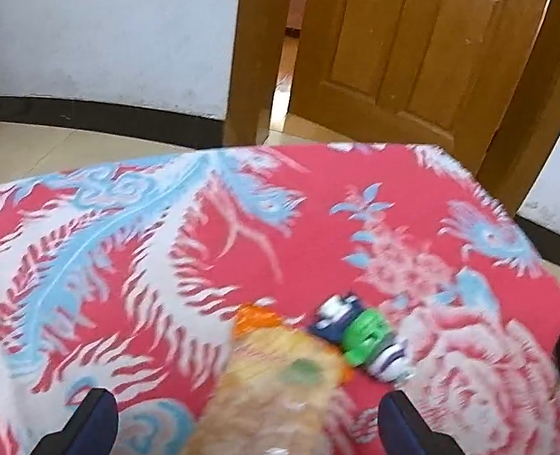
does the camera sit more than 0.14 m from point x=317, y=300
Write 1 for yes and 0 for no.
1

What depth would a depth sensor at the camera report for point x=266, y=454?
That's 0.105 m.

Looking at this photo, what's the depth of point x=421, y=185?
I'd say 0.283 m.

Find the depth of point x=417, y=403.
It's 0.148 m away.

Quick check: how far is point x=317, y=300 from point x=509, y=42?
Around 1.294 m, point to point.

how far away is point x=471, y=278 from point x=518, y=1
approx 1.232 m

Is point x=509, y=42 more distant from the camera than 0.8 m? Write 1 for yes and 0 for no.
1

